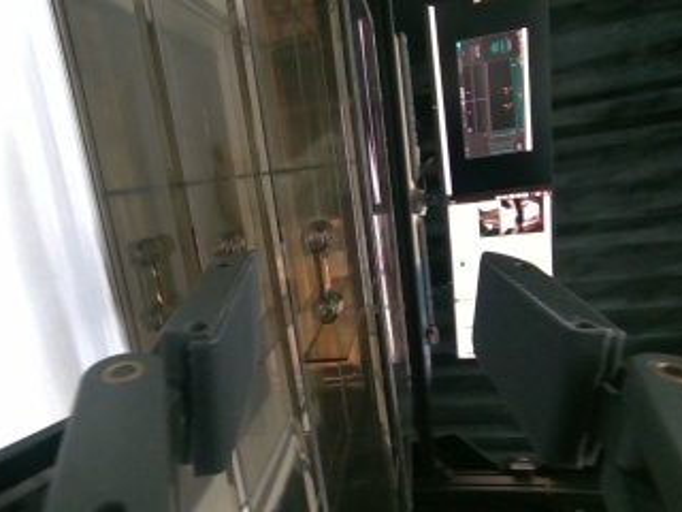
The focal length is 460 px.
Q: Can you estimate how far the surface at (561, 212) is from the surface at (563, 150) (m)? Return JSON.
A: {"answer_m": 0.28}
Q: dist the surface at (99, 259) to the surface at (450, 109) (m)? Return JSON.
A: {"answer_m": 1.77}
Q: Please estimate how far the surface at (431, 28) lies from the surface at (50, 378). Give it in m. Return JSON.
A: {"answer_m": 1.86}
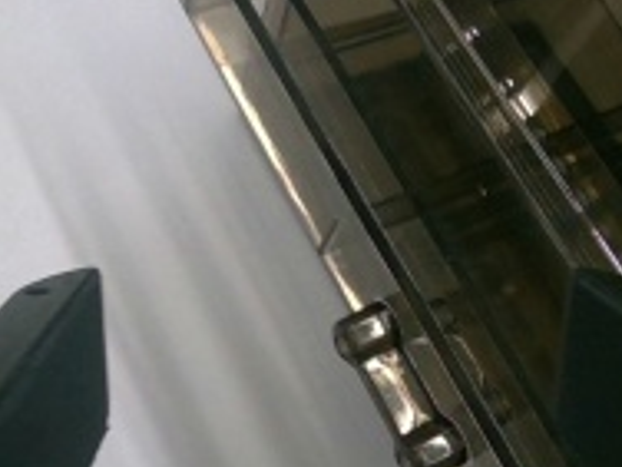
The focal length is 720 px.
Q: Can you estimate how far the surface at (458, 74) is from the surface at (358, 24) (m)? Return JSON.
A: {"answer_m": 0.03}
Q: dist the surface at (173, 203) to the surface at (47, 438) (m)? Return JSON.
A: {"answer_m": 0.17}
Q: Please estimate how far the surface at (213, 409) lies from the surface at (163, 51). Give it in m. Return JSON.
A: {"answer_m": 0.13}
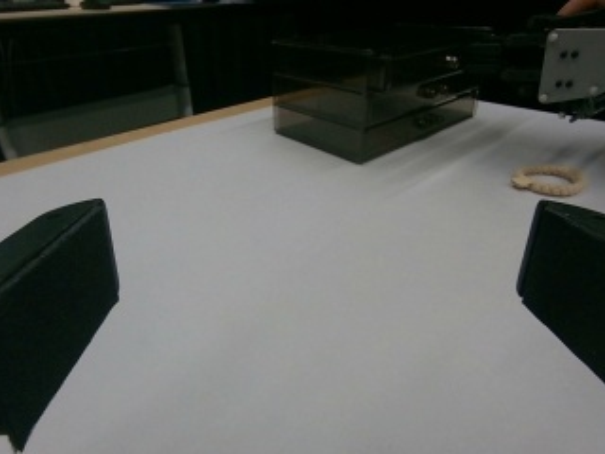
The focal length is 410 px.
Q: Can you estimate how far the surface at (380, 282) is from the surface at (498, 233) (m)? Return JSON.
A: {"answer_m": 0.11}
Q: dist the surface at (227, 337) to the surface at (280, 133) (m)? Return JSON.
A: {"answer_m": 0.31}
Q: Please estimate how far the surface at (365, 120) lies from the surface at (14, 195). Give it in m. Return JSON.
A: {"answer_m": 0.33}
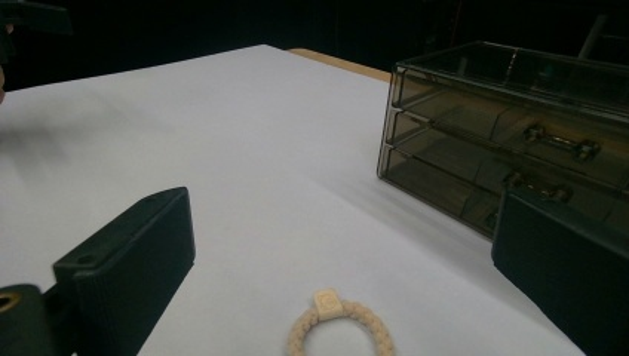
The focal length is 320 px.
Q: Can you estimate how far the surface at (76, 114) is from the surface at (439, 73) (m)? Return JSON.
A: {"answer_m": 0.43}
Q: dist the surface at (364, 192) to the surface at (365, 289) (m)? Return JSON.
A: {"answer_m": 0.10}
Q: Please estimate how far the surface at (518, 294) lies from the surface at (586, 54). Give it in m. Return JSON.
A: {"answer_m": 1.52}
